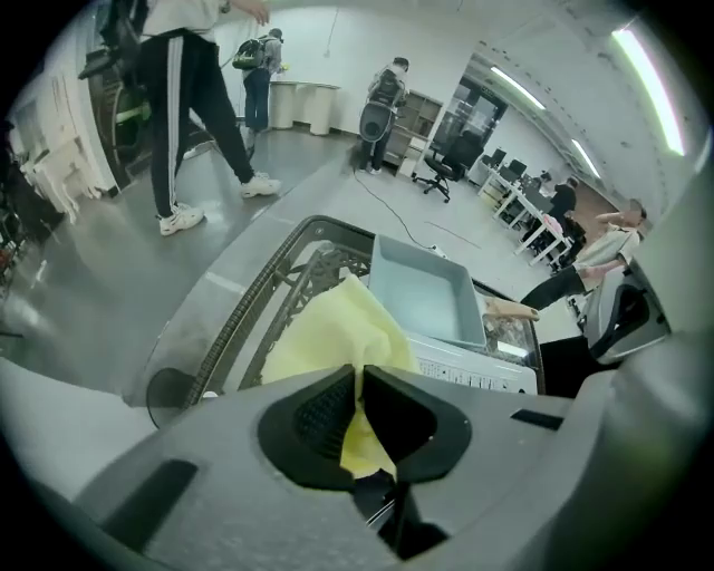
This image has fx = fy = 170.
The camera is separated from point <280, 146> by 1.6 metres.
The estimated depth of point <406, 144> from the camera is 2.2 metres.
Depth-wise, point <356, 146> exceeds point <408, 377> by 2.0 metres.
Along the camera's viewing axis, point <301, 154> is 1.6 metres out.
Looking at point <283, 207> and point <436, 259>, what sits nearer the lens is point <436, 259>.
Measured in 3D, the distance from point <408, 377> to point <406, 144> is 3.1 metres.
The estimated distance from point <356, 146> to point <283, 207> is 1.9 metres.
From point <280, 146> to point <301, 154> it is 0.4 metres.
